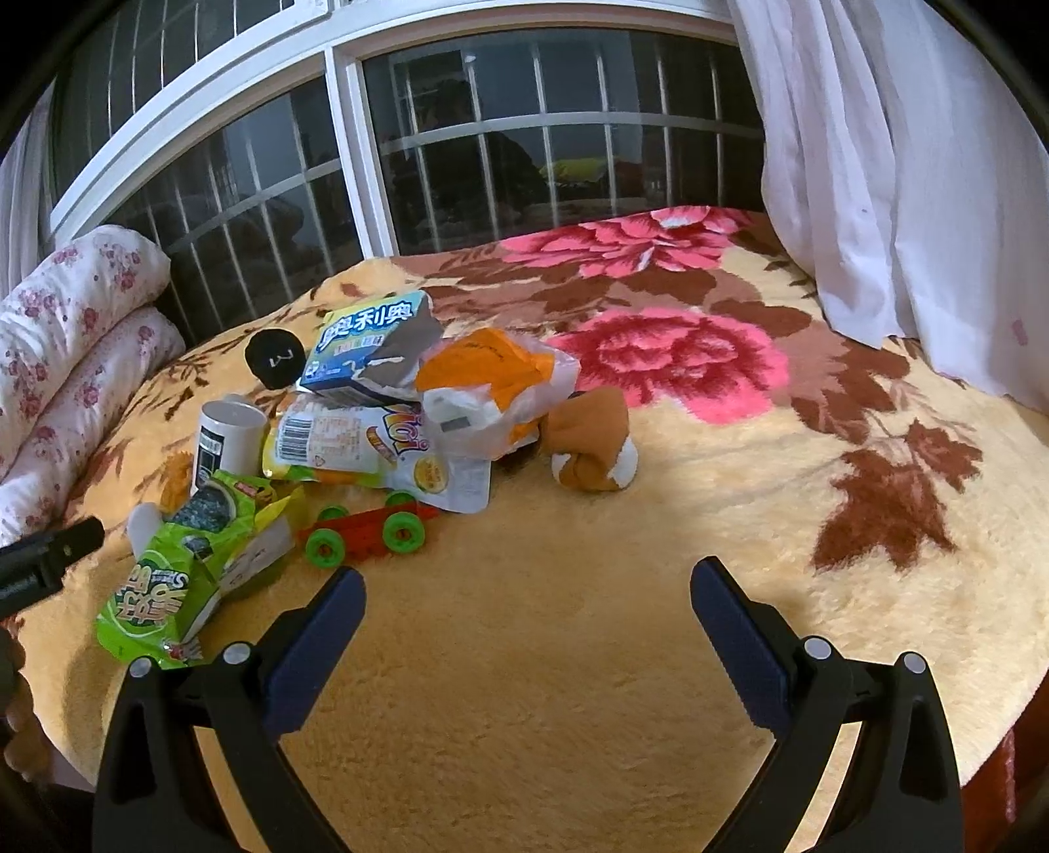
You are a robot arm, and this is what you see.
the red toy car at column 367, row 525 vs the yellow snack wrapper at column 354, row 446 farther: yellow snack wrapper
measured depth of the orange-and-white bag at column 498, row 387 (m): 0.18
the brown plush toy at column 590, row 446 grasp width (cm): 4
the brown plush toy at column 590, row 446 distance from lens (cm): 18
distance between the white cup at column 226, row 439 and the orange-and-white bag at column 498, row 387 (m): 0.16
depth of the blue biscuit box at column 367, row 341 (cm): 20
